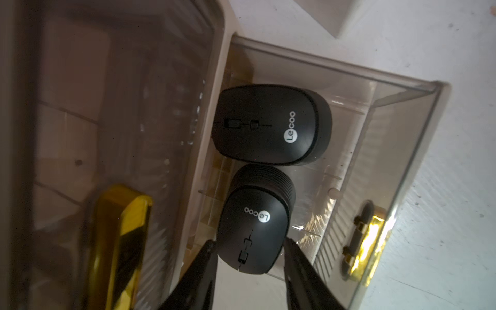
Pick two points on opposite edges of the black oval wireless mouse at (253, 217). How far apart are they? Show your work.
Actual span ≈ 5.5 cm
Opposite edges: (223, 208), (287, 228)
Span in the image = sqrt((287 - 223)^2 + (228 - 208)^2) = 67 px
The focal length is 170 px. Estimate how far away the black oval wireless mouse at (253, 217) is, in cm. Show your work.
Depth = focal length * actual span / span in the image = 170 * 5.5 / 67 = 14.0 cm
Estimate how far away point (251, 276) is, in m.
0.20
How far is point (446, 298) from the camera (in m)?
0.15
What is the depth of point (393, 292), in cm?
16.3
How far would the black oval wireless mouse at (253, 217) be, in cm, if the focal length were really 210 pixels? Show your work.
Depth = focal length * actual span / span in the image = 210 * 5.5 / 67 = 17.2 cm
